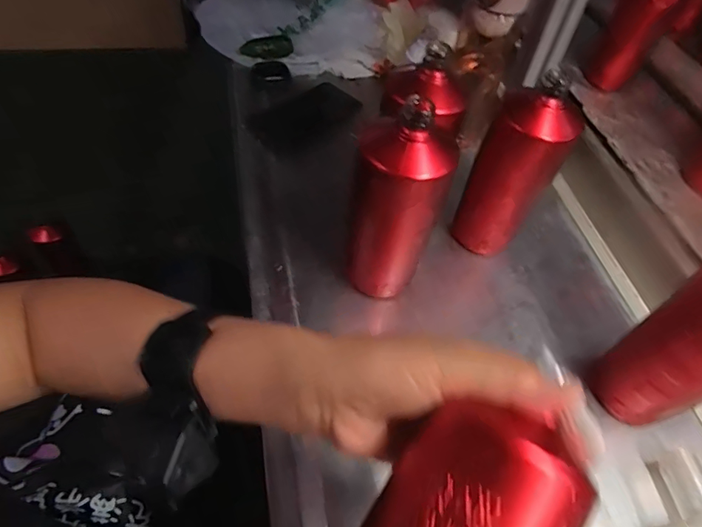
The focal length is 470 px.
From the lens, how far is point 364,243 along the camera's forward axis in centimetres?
45.8

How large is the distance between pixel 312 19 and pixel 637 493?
28.03 inches

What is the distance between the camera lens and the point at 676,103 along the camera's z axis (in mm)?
835

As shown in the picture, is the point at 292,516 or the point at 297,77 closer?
the point at 292,516

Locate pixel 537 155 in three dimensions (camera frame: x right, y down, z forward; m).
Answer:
(0.177, -0.102, 0.447)

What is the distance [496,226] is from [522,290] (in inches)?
3.15

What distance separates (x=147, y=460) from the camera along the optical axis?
0.444 metres

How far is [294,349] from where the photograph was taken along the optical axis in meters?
0.239

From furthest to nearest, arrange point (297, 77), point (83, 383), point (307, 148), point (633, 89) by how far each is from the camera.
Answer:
point (633, 89) > point (297, 77) > point (307, 148) > point (83, 383)

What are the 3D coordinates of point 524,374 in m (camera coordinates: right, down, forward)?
(0.077, 0.049, 0.210)

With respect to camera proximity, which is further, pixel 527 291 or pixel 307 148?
pixel 307 148

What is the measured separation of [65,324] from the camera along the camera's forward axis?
288 mm

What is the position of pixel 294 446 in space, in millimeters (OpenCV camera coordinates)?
(-46, 147, 384)

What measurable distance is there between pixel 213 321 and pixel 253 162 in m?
0.365

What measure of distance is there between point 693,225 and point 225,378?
61.9cm

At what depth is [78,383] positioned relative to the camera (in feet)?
0.950

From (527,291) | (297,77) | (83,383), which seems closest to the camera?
(83,383)

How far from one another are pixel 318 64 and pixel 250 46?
10.3cm

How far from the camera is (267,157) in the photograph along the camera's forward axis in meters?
0.606

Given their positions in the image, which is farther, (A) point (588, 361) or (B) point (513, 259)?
(B) point (513, 259)

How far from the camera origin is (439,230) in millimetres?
564

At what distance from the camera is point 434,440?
0.219m

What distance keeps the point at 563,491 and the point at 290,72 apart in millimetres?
661
